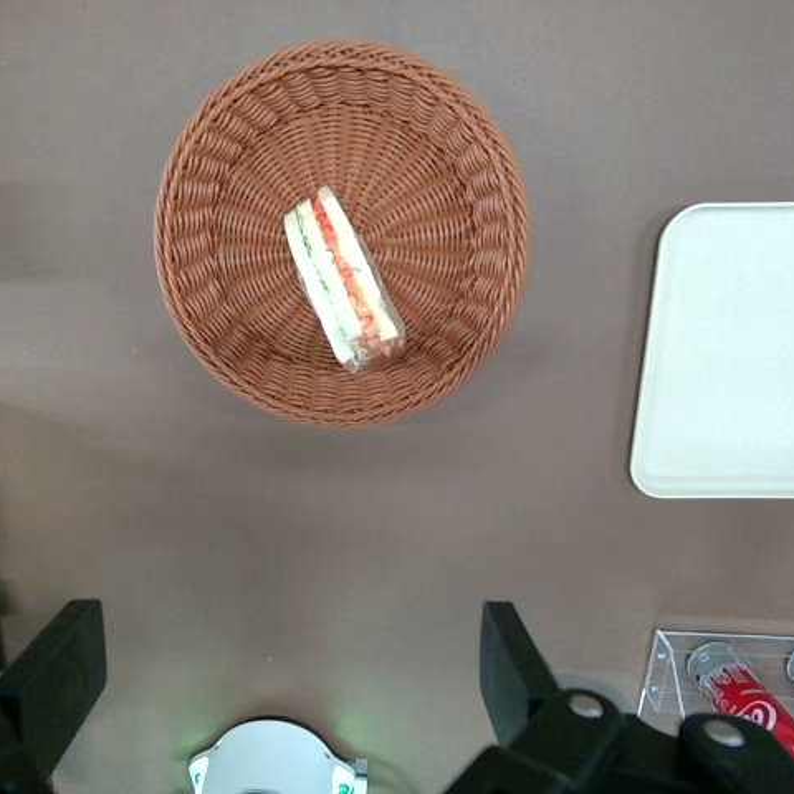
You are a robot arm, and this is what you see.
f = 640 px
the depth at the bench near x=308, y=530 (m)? ~0.640 meters.
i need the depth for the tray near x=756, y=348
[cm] ~56.2 centimeters.
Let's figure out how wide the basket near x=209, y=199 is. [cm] ~29.3 centimeters.
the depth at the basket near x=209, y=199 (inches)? ~21.0 inches.
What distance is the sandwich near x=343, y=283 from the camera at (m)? ~0.473 meters.
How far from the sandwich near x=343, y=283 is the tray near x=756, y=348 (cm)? ~37.7 centimeters.
